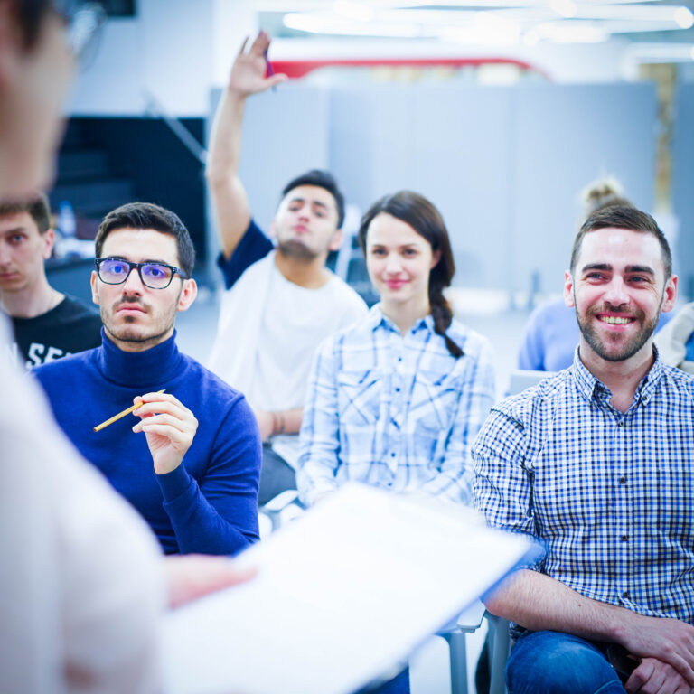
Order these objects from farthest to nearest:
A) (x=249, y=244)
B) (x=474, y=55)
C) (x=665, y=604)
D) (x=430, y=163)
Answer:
1. (x=474, y=55)
2. (x=430, y=163)
3. (x=249, y=244)
4. (x=665, y=604)

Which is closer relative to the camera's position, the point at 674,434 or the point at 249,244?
the point at 674,434

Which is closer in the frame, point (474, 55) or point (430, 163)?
point (430, 163)

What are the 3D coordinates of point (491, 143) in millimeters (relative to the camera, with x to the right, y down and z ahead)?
(1218, -1723, 6609)

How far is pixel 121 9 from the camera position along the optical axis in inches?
290

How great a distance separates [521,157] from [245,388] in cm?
479

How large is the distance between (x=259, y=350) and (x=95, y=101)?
20.2ft

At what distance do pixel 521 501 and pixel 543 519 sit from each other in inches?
2.4

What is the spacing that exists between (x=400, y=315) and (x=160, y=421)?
3.60 feet

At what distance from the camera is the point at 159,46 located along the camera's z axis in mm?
7488

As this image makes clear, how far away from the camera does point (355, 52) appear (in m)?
9.20

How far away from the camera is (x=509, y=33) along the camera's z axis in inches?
412

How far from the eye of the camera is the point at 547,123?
21.4ft

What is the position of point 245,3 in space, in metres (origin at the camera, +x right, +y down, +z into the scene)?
(-0.97, -3.28, 7.46)

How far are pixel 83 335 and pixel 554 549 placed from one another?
1.34m

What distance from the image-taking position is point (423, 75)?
46.8ft

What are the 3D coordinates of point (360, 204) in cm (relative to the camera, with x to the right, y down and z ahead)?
(11, -125, 686)

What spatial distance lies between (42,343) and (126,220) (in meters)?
0.60

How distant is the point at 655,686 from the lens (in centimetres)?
137

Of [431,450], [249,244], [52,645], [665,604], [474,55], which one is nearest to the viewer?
[52,645]

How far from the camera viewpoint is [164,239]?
5.53ft

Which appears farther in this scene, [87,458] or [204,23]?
[204,23]

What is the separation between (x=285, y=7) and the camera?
7.67 m
